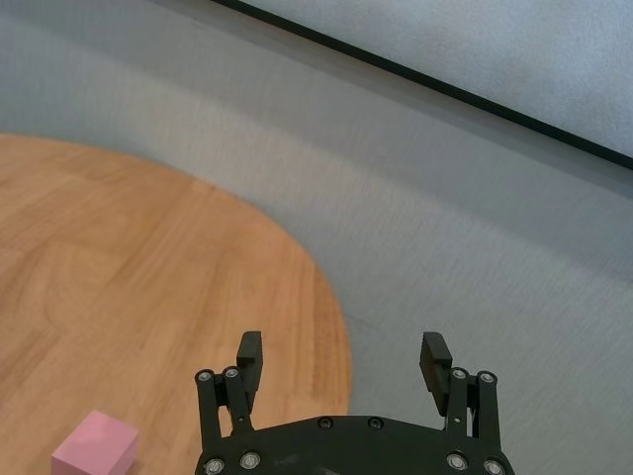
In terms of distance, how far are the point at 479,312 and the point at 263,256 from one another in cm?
32.8

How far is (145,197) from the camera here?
50.2 cm

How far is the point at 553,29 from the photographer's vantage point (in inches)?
15.67

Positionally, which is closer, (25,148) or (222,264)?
(222,264)

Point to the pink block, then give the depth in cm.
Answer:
(96, 447), 20.4 cm

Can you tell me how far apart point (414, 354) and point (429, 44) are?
0.448 metres

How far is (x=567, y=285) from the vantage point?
1.708ft

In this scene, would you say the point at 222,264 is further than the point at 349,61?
No

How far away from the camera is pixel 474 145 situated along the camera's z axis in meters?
0.483

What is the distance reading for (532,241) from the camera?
510 mm

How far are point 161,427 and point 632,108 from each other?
531 millimetres

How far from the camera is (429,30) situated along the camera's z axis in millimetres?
427

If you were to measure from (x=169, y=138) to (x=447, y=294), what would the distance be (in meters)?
0.475

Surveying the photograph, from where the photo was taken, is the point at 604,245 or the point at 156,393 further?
the point at 604,245

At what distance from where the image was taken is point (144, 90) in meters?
0.567

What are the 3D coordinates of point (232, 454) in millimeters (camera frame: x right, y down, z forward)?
(-22, 56, 100)

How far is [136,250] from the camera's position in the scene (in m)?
0.405

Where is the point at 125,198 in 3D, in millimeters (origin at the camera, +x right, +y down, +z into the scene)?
(-238, -51, 483)
